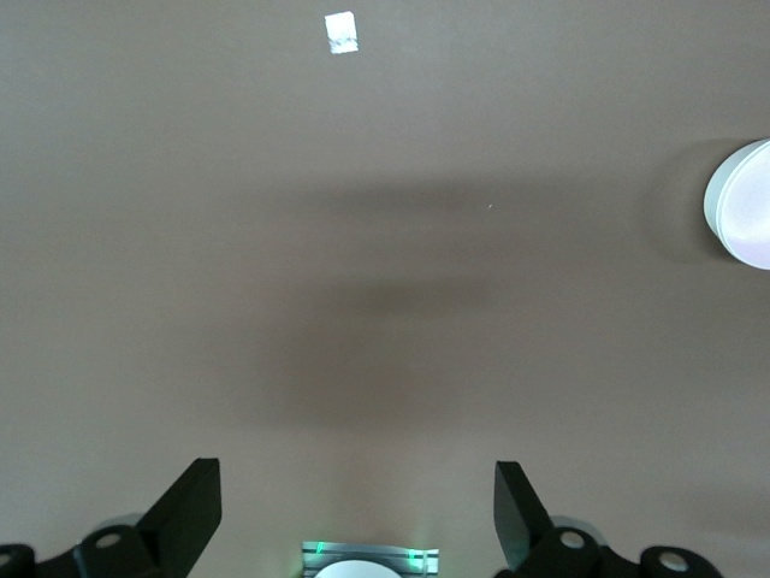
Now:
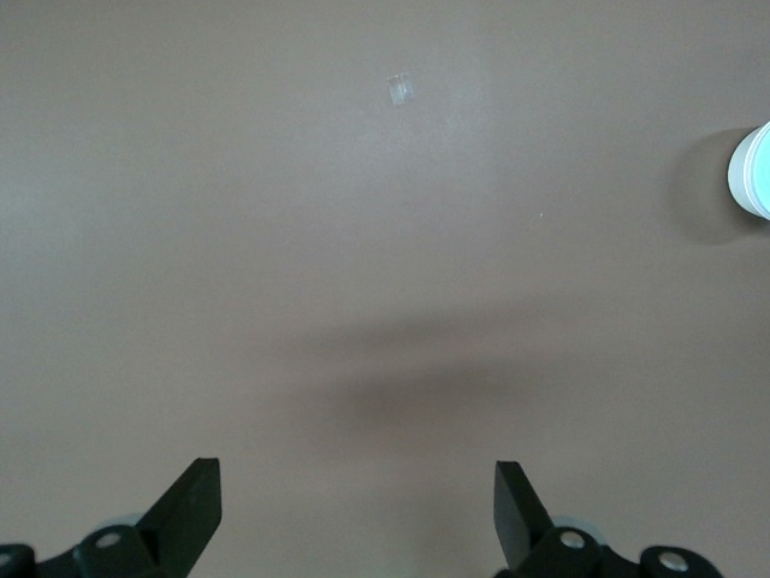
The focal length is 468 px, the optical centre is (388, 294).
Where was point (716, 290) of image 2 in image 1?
[663, 312]
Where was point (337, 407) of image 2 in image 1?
[255, 373]
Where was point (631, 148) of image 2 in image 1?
[604, 145]
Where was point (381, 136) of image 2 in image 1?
[315, 91]
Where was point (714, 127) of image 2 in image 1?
[704, 133]
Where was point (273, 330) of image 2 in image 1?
[189, 291]
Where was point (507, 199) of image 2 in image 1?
[453, 184]
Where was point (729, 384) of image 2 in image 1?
[654, 403]
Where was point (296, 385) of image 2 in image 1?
[213, 348]
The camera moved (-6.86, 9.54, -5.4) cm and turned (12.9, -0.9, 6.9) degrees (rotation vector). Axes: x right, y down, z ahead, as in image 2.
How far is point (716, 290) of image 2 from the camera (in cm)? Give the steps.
Same point in image 1: (663, 312)
Lens distortion: small
With the camera's turn undone = (663, 312) rotated by (-12.9, 0.9, -6.9) degrees = (687, 385)
Parallax in y = 385 - 290 = 95 px
Pixels from centre = 385 - 294 = 91 px
Depth = (focal length × move down - pixels from centre × move ahead) / parallax = (468 × 9.54 - 91 × (-5.4)) / 95 = (4464.72 - (-491.4)) / 95 = 4956.12 / 95 = 52.2 cm
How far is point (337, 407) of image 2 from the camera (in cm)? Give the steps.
Same point in image 1: (255, 373)
Lens distortion: small
With the camera's turn undone = (255, 373) rotated by (-12.9, 0.9, -6.9) degrees = (272, 503)
Parallax in y = 503 - 407 = 96 px
Pixels from centre = 503 - 294 = 209 px
Depth = (focal length × move down - pixels from centre × move ahead) / parallax = (468 × 9.54 - 209 × (-5.4)) / 96 = (4464.72 - (-1128.6)) / 96 = 5593.32 / 96 = 58.3 cm
